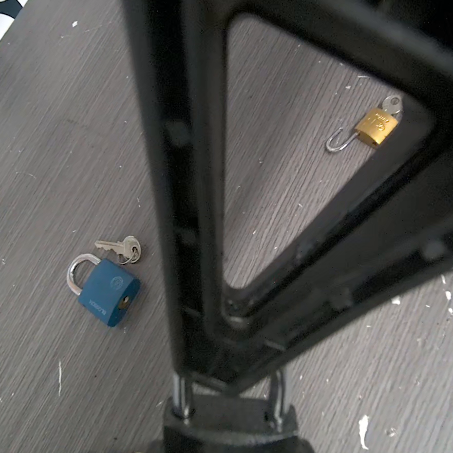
**How broad is the blue padlock near (109, 290)?
a) 6.8 centimeters b) 3.7 centimeters c) 22.3 centimeters d) 12.3 centimeters**
b

**Work out how far the silver key near (129, 248) is from the camera's viewpoint.
a) 57.9 centimeters b) 12.7 centimeters c) 27.1 centimeters d) 5.9 centimeters**
c

**What depth would a depth sensor at the camera report for the blue padlock near (109, 290)?
a) 41.5 centimeters b) 67.7 centimeters c) 25.4 centimeters**
c

